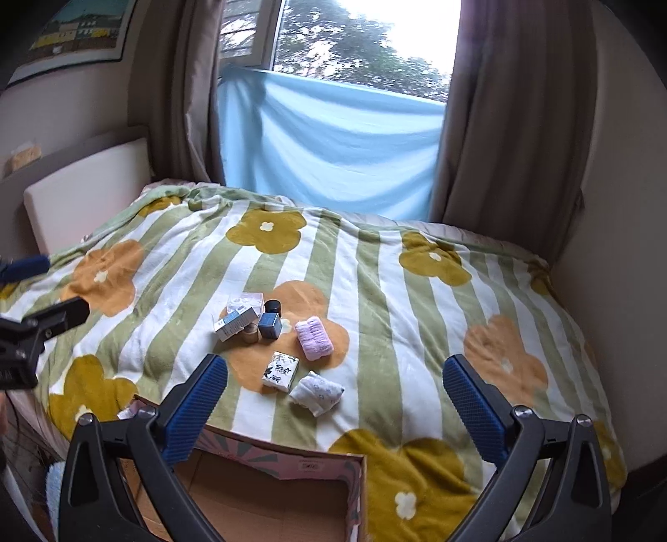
- viewer distance to the pink towel: 17.7 in
- the pink towel physical width: 2.0 in
- longest side of the pink towel: 2.9 in
- the striped blanket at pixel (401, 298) observed depth: 24.3 in
